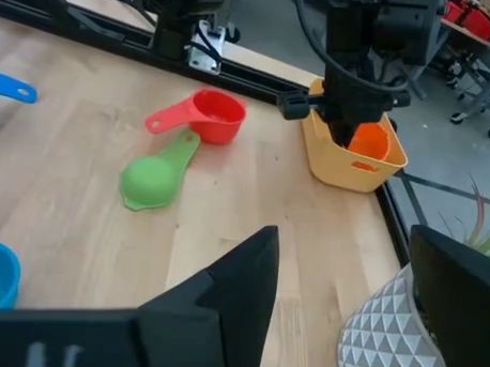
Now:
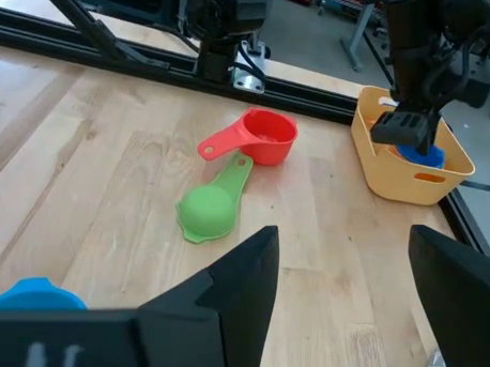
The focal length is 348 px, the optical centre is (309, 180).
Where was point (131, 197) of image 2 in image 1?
[73, 162]
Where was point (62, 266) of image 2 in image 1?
out of view
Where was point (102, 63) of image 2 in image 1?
[51, 27]
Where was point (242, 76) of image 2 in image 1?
[198, 56]
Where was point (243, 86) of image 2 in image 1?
[198, 65]
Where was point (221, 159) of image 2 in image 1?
[168, 134]
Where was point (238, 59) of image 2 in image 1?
[195, 39]
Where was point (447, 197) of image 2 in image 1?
[383, 186]
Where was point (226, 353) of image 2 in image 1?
on the gripper
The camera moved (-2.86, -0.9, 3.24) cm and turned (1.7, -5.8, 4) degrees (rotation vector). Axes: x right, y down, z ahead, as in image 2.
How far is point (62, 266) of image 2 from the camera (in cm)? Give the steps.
Same point in image 1: out of view, so can't triangulate
Depth ≈ 28.5 cm
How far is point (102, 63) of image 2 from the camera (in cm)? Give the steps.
Same point in image 1: (51, 27)
Lens distortion: small
With the camera's turn undone = (51, 27) rotated by (-1.7, 5.8, -4) degrees = (96, 64)
Parallax in x = 96 - 102 = -6 px, too small to triangulate
Depth ≈ 49.7 cm
